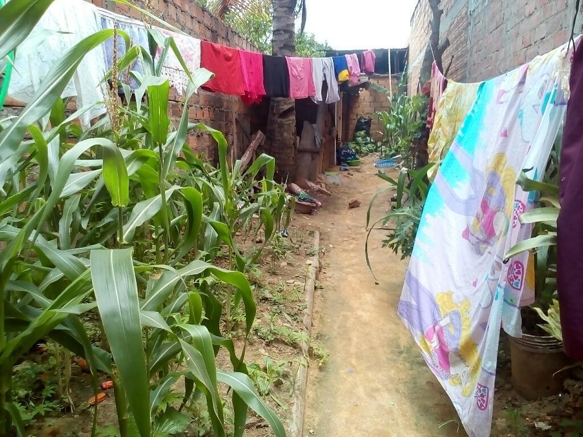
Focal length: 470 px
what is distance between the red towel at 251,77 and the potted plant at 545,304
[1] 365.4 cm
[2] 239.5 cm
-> 1
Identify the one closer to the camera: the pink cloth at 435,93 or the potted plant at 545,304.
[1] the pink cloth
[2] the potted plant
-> 2
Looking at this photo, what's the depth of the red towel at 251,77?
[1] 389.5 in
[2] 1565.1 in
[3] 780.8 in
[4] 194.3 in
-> 4
